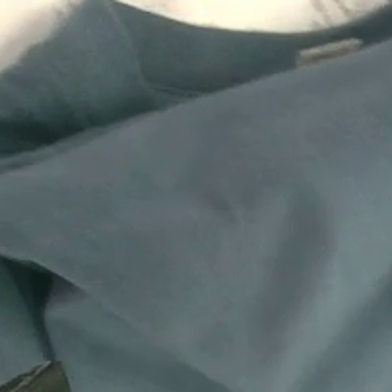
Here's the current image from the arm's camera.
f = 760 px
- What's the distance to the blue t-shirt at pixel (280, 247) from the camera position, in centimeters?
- Approximately 20.4 cm.
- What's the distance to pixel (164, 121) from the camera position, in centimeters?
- Approximately 20.9 cm.
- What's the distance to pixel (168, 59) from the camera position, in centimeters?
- Approximately 23.9 cm.
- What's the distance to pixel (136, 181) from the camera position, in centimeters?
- Approximately 19.6 cm.
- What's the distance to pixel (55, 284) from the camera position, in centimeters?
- Approximately 20.1 cm.
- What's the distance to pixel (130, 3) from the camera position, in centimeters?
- Approximately 23.9 cm.
